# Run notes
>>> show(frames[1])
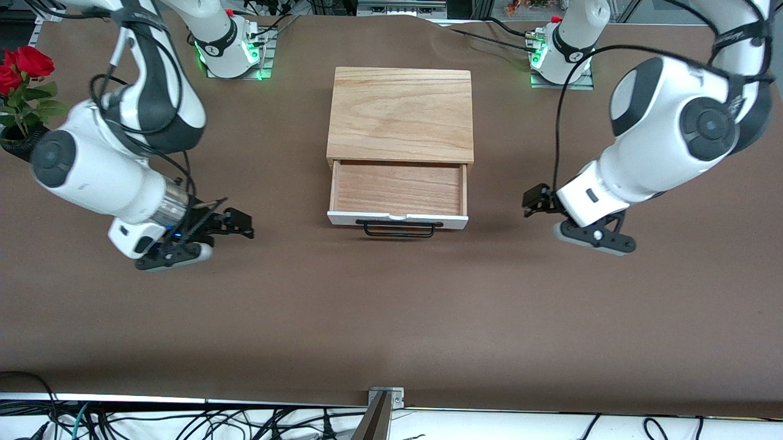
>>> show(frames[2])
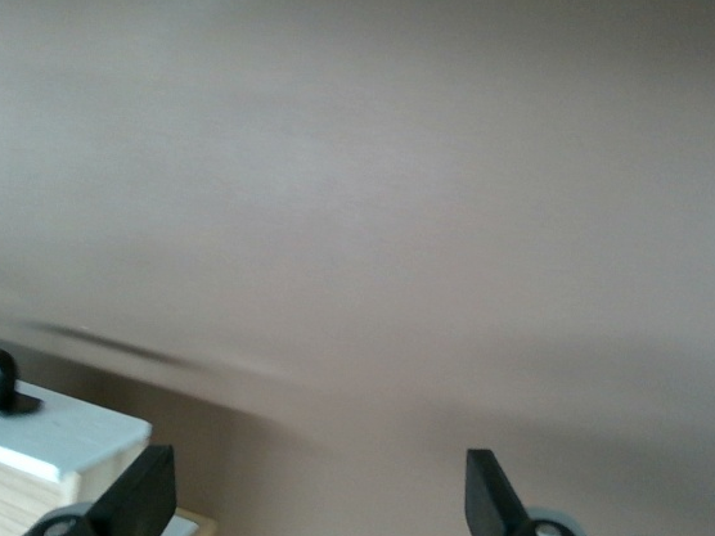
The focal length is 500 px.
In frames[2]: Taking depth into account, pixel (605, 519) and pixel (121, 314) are 45.3 cm apart.
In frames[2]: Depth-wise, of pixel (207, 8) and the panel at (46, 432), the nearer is the panel at (46, 432).
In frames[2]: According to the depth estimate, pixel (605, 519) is 37.6 cm from the camera.
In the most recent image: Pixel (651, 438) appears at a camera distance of 36.6 cm.
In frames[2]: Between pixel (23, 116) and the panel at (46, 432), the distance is 34.4 cm.
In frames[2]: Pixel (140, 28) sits 45.7 cm from the camera.
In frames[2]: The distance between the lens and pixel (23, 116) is 49.2 cm.
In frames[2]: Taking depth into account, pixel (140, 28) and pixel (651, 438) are 55.1 cm apart.
